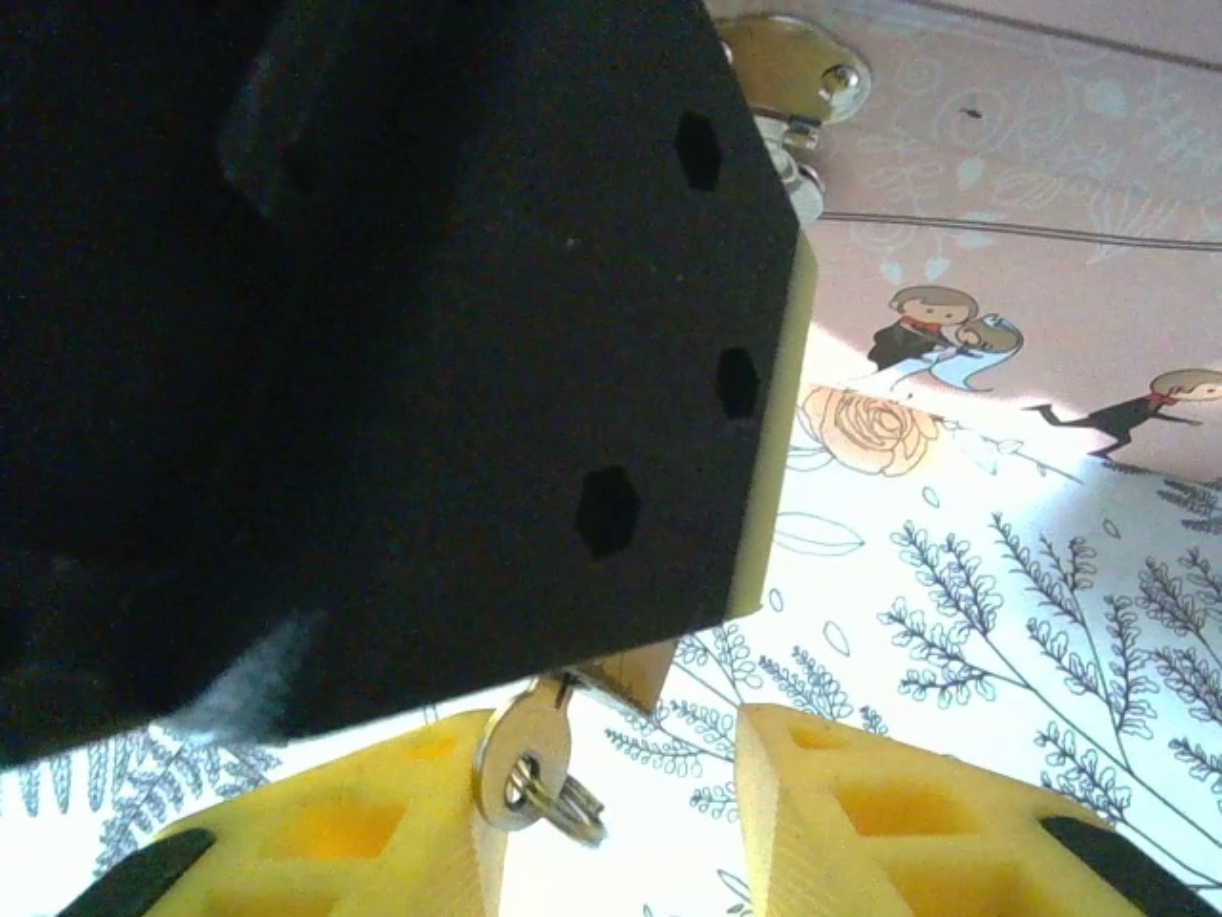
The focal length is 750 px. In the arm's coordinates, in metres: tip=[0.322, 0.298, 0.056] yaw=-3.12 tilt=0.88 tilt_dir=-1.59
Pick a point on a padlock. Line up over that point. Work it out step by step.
Padlock: at (627, 673)
Spot straight below the gripper: (625, 742)
Gap right in the picture ≈ -0.001 m
Gap up in the picture ≈ 0.006 m
Picture right, in the arm's axes = (cos(yaw), sin(yaw)) = (cos(-3.12), sin(-3.12)) = (-1.000, -0.022)
Picture up, in the arm's axes = (-sin(yaw), cos(yaw)) = (0.022, -1.000)
Move = gap right × picture right + gap up × picture up = -0.001 × (-1.000, -0.022) + 0.006 × (0.022, -1.000) = (0.001, -0.006) m
New position = tip + move = (0.322, 0.298) + (0.001, -0.006) = (0.323, 0.292) m
Length of the move = √(0.001² + (-0.006)²) = 0.006 m
Lined up to begin with (within 0.02 m)? 0.006 < 0.02, so yes
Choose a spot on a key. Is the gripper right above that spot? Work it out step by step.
Key: at (512, 765)
Spot straight below the gripper: (625, 742)
Gap right in the picture ≈ -0.013 m
Gap up in the picture ≈ -0.004 m
Picture right, in the arm's axes = (cos(yaw), sin(yaw)) = (cos(-3.12), sin(-3.12)) = (-1.000, -0.022)
Picture up, in the arm's axes = (-sin(yaw), cos(yaw)) = (0.022, -1.000)
Move = gap right × picture right + gap up × picture up = -0.013 × (-1.000, -0.022) + (-0.004) × (0.022, -1.000) = (0.013, 0.004) m
New position = tip + move = (0.322, 0.298) + (0.013, 0.004) = (0.335, 0.302) m
Length of the move = √(0.013² + 0.004²) = 0.014 m
Lined up (within 0.02 m)? 0.014 < 0.02, so yes
